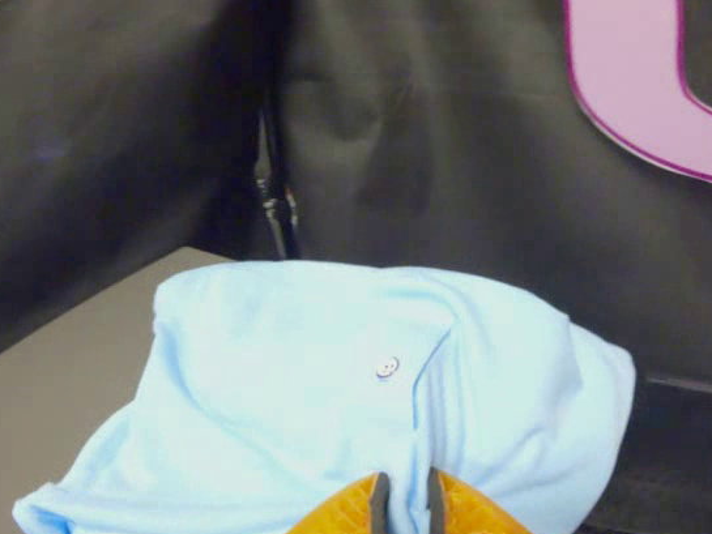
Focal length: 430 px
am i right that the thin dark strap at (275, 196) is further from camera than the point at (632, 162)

Yes.

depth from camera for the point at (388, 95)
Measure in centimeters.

Approximately 41.8 centimeters.

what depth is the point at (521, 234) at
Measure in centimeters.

Approximately 44.1 centimeters.

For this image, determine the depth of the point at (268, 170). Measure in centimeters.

Approximately 47.6 centimeters.

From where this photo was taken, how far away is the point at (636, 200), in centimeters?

Approximately 33.9 centimeters.

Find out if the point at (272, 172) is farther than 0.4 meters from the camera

Yes.

